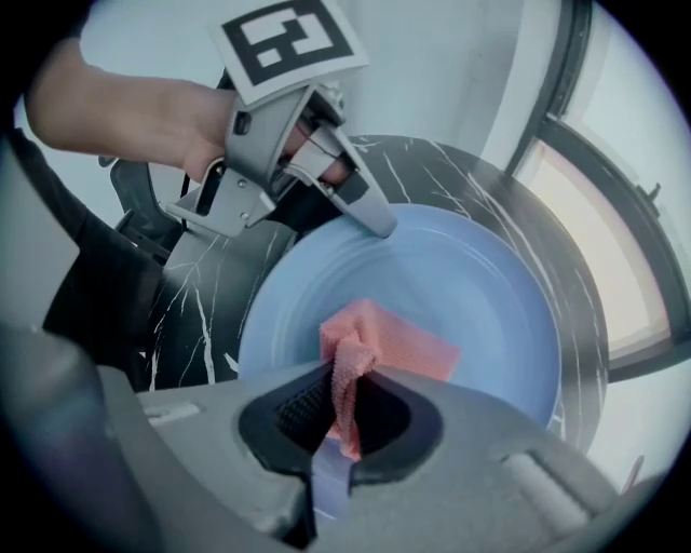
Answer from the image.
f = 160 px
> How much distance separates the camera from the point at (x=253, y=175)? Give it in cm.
7.6 cm
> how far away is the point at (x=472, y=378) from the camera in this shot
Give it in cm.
9.7 cm
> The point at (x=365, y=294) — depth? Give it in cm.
13.5 cm
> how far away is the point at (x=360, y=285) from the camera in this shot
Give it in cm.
13.8 cm
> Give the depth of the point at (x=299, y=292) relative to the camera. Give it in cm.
12.6 cm
